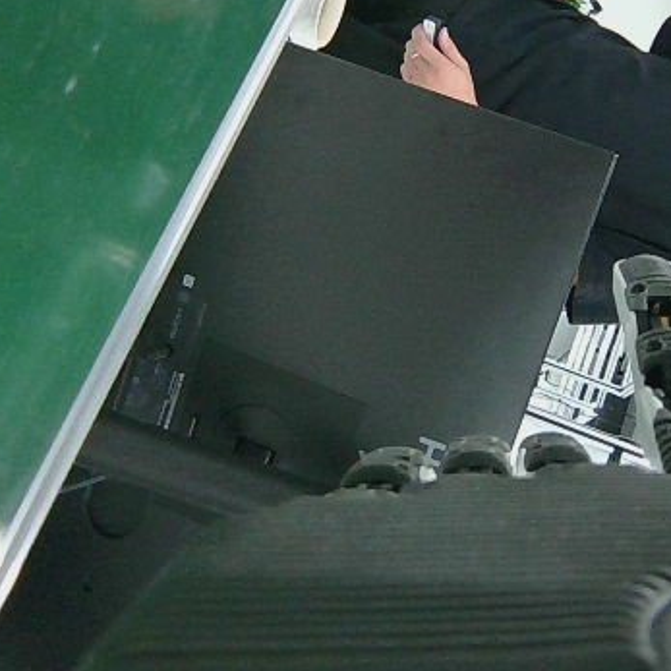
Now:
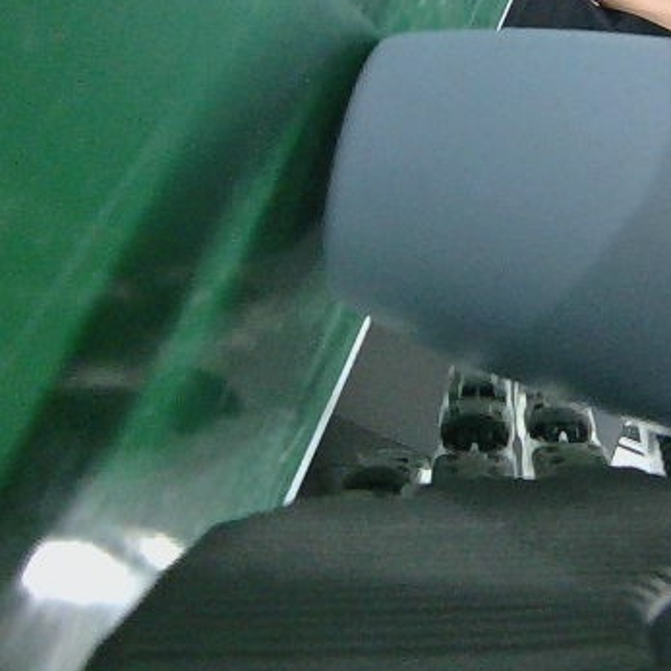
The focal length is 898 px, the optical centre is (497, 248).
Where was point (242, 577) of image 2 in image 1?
on the gripper
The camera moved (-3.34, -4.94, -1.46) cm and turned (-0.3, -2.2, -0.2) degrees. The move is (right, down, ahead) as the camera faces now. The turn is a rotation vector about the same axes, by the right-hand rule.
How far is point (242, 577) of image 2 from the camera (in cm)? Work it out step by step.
Same point in image 1: it moves with the camera, so can't triangulate
Estimated depth ≈ 8.4 cm
